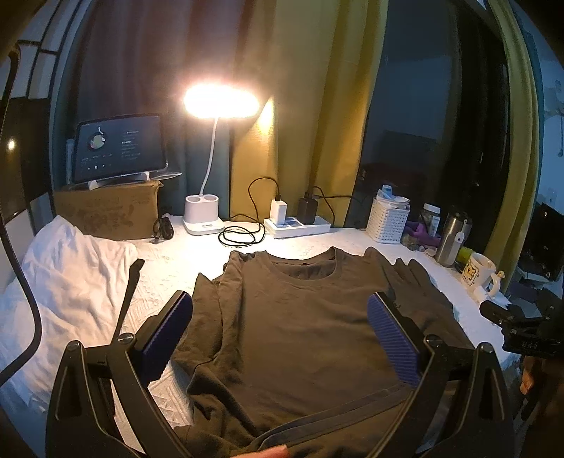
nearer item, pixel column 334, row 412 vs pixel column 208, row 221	pixel column 334, row 412
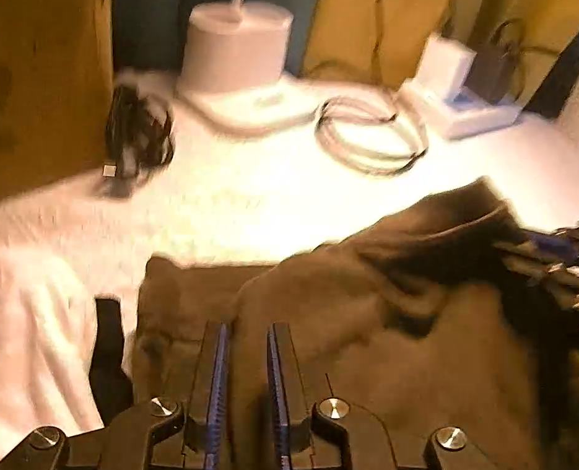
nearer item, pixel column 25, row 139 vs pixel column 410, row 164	pixel column 25, row 139
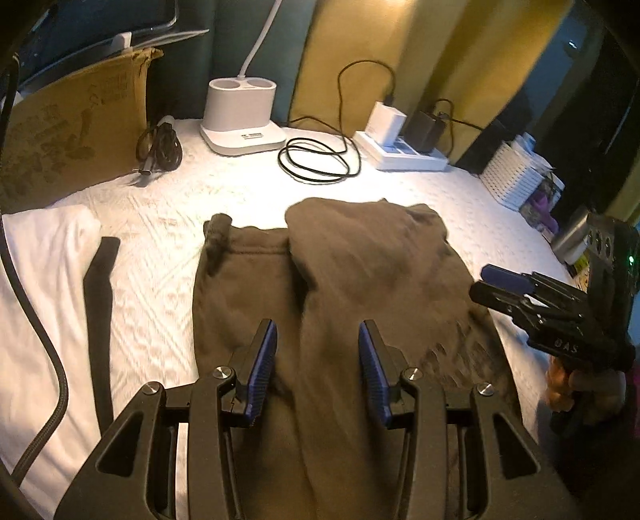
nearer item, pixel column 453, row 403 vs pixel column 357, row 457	pixel column 453, row 403
